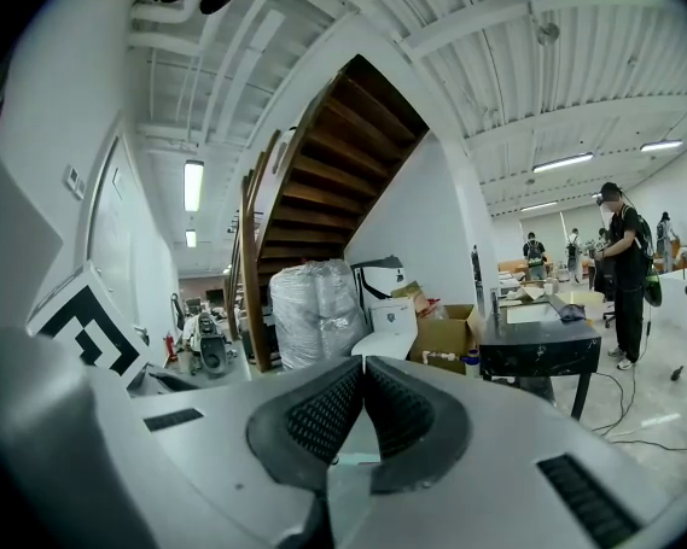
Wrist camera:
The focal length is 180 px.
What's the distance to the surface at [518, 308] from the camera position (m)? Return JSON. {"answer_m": 0.94}
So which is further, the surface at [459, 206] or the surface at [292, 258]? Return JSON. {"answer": "surface at [292, 258]"}
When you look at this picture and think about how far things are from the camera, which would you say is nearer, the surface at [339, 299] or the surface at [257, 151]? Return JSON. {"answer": "surface at [339, 299]"}
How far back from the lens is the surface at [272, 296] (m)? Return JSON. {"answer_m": 1.66}
